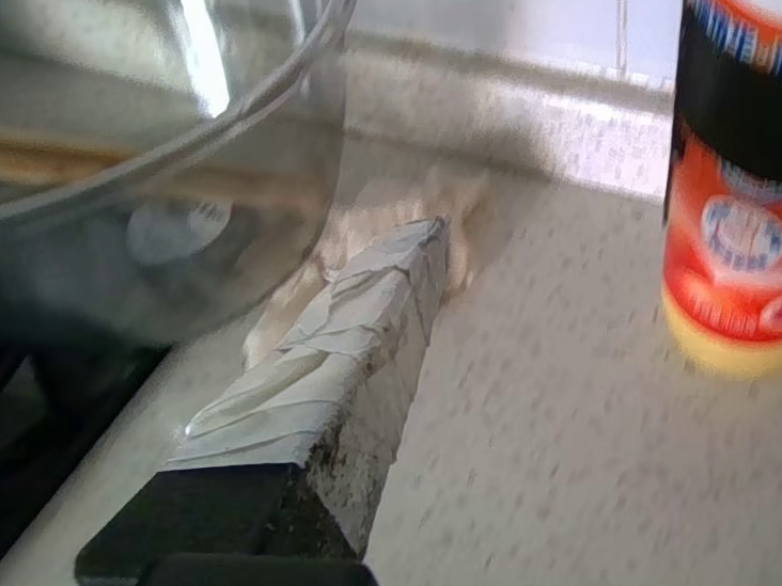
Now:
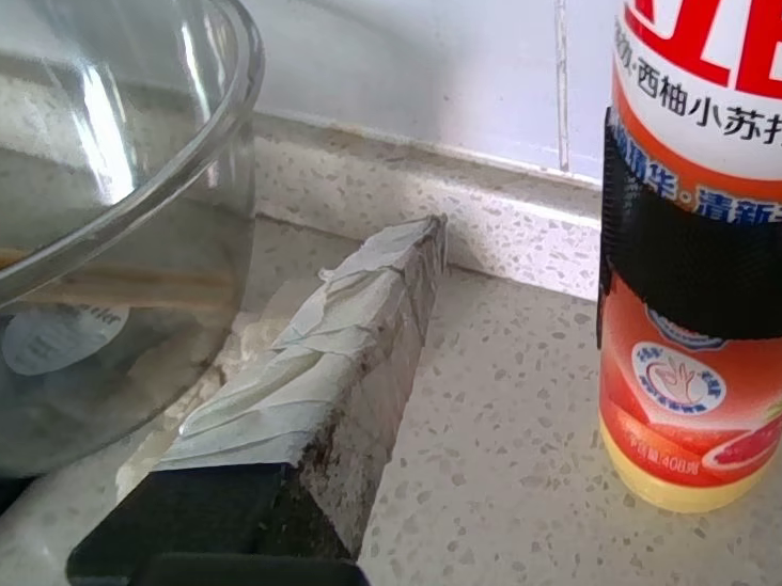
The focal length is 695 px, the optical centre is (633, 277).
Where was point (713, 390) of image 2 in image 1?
[775, 240]
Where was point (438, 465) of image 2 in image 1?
[517, 338]
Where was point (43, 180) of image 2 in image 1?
[136, 99]
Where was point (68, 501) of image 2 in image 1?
[201, 367]
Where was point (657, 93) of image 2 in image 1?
out of view
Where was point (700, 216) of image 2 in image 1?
[774, 73]
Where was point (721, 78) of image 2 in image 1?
out of view
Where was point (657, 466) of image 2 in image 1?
[718, 326]
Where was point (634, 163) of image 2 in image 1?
[714, 31]
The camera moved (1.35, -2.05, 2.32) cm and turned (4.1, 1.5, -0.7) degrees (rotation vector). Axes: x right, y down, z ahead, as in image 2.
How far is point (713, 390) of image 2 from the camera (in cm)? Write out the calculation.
Match in image 1: (775, 240)
Lens distortion: small
Without the rotation = (775, 240) rotated by (-4.1, -1.5, 0.7) degrees = (756, 291)
Shift in y = 291 - 390 = -99 px
Pixels from centre = 291 - 277 = 14 px
Depth = (focal length * move down - pixels from centre * move ahead) / shift = (695 * (-2.05) - 14 * 2.32) / (-99) = (-1424.75 - 32.48) / (-99) = -1457.23 / (-99) = 14.7 cm
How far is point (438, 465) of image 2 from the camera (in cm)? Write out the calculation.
Match in image 1: (517, 338)
Lens distortion: small
Without the rotation = (517, 338) rotated by (-4.1, -1.5, 0.7) degrees = (496, 387)
Shift in y = 387 - 465 = -78 px
Pixels from centre = 387 - 277 = 110 px
Depth = (focal length * move down - pixels from centre * move ahead) / shift = (695 * (-2.05) - 110 * 2.32) / (-78) = (-1424.75 - 255.2) / (-78) = -1679.95 / (-78) = 21.5 cm
